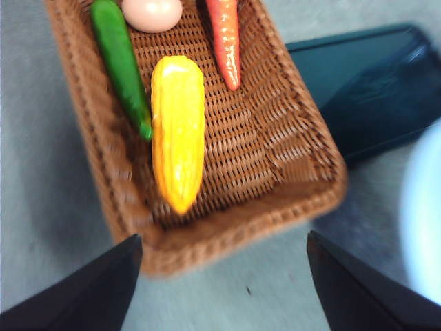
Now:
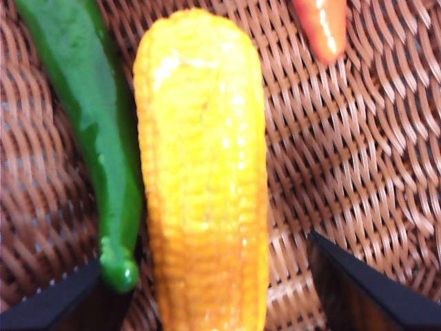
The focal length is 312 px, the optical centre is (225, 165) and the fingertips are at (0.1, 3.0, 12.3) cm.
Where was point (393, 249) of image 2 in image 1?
[264, 176]
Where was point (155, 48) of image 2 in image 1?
[164, 64]
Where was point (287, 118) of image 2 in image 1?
[215, 111]
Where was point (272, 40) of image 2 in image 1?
[209, 79]
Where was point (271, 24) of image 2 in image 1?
[209, 73]
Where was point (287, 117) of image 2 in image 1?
[215, 111]
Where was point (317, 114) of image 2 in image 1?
[229, 112]
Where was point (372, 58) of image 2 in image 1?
[251, 90]
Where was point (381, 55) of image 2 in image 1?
[254, 89]
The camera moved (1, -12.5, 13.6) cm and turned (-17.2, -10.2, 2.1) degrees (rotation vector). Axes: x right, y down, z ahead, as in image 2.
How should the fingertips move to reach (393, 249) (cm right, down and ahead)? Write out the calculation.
In image 1: (264, 176)
Lens distortion: small
Without the rotation = (264, 176) rotated by (17.2, 10.2, -2.1) degrees = (324, 76)
Disparity in y = 76 - 249 = -173 px
Pixels from centre = 76 - 165 = -89 px
Depth = (focal length * move down - pixels from centre * move ahead) / disparity = (312 * (-12.5) - (-89) * 13.6) / (-173) = (-3900 - (-1210.4)) / (-173) = -2689.6 / (-173) = 15.5 cm
Right of the camera = (x - centre x) * depth / focal length = (393 - 225) * 15.5 / 312 = 8.3 cm
Down from the camera = (y - centre y) * depth / focal length = (249 - 165) * 15.5 / 312 = 4.2 cm
Offset = (right, down, depth) - fingertips = (8.3, 4.2, 15.5) - (0.1, 3.0, 12.3) = (8.2, 1.2, 3.2) cm
Between the fingers? no
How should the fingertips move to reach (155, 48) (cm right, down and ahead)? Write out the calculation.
In image 1: (164, 64)
Lens distortion: small
Without the rotation = (164, 64) rotated by (17.2, 10.2, -2.1) degrees = (210, -49)
Disparity in y = -49 - 48 = -97 px
Pixels from centre = -49 - 165 = -214 px
Depth = (focal length * move down - pixels from centre * move ahead) / disparity = (312 * (-12.5) - (-214) * 13.6) / (-97) = (-3900 - (-2910.4)) / (-97) = -989.6 / (-97) = 10.2 cm
Right of the camera = (x - centre x) * depth / focal length = (155 - 225) * 10.2 / 312 = -2.3 cm
Down from the camera = (y - centre y) * depth / focal length = (48 - 165) * 10.2 / 312 = -3.8 cm
Offset = (right, down, depth) - fingertips = (-2.3, -3.8, 10.2) - (0.1, 3.0, 12.3) = (-2.4, -6.8, -2.1) cm
Between the fingers? no
